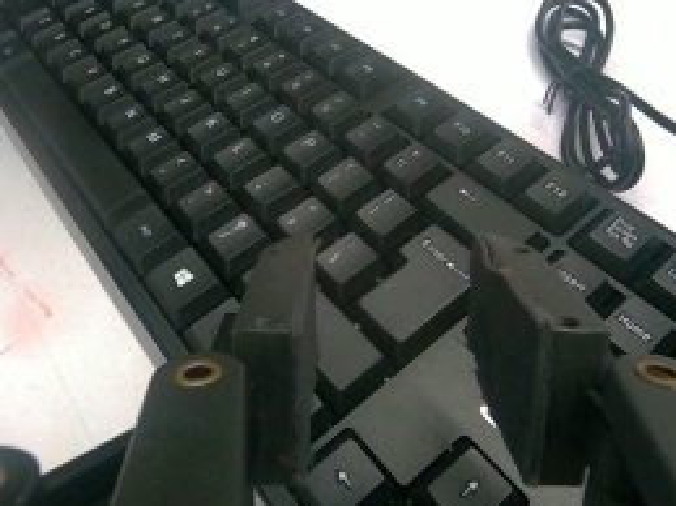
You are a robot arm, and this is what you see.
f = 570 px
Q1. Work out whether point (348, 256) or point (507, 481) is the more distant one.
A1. I think point (348, 256).

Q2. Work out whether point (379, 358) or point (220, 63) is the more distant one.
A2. I think point (220, 63).

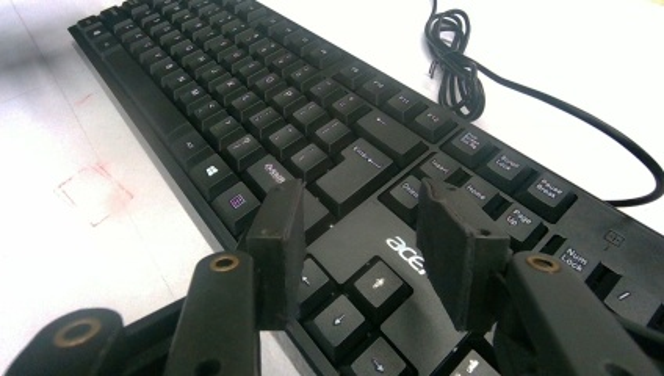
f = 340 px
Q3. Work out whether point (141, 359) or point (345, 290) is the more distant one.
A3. I think point (345, 290).

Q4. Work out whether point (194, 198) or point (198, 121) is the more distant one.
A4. I think point (198, 121).

